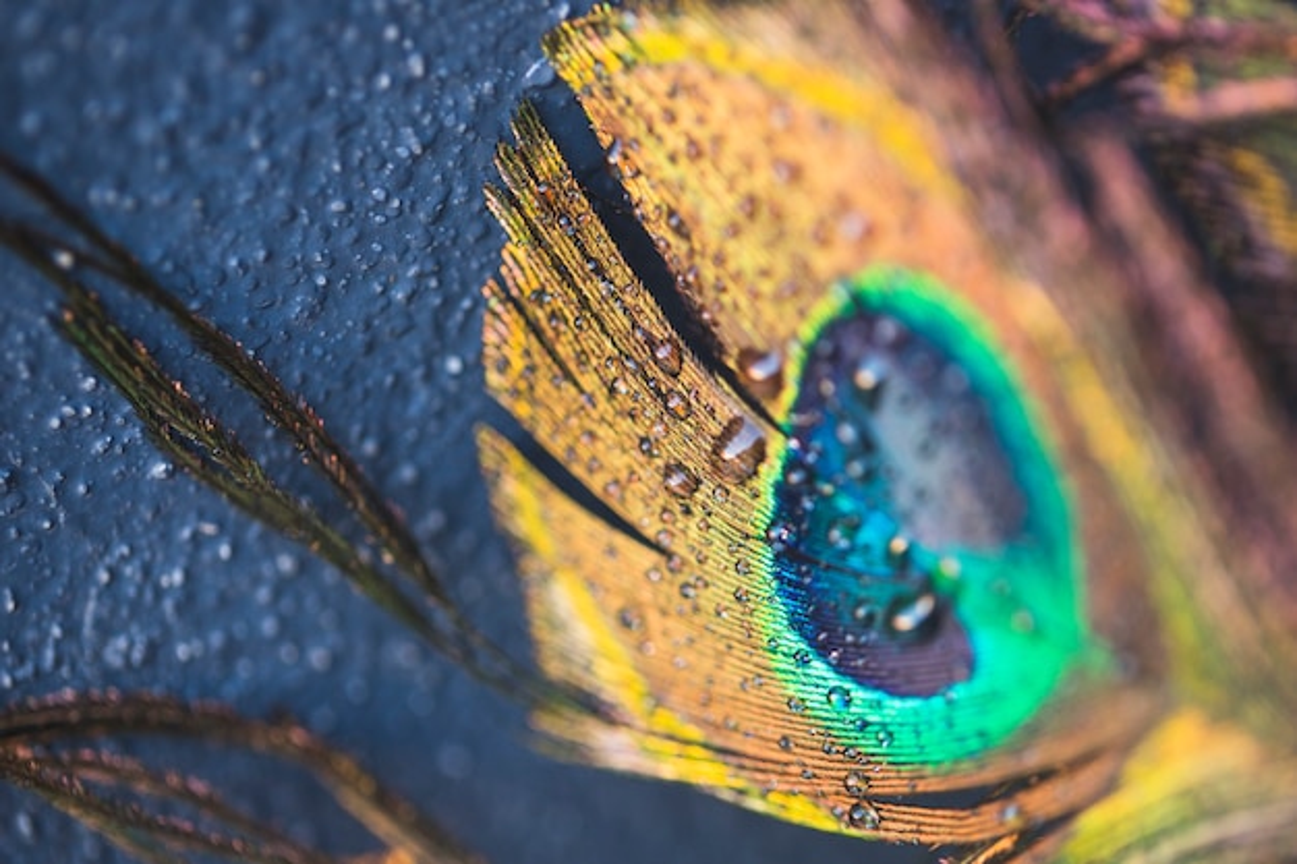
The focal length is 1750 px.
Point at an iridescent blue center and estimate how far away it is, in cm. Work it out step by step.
Position in the image: (887, 504)
Endpoints: (887, 309), (896, 695)
Span in the image = √((896 − 887)² + (695 − 309)²) = 386 px
Actual span ≈ 1.7 cm
Distance from the camera = focal length × actual span / span in the image = 1750 × 1.7 / 386 = 7.7 cm
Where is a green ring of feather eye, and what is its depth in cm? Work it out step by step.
Position in the image: (987, 587)
Endpoints: (954, 761), (958, 297)
Span in the image = √((958 − 954)² + (761 − 297)²) = 464 px
Actual span ≈ 2.0 cm
Distance from the camera = focal length × actual span / span in the image = 1750 × 2.0 / 464 = 7.5 cm
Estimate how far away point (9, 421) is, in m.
0.09
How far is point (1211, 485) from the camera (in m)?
0.07
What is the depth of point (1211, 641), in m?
0.07
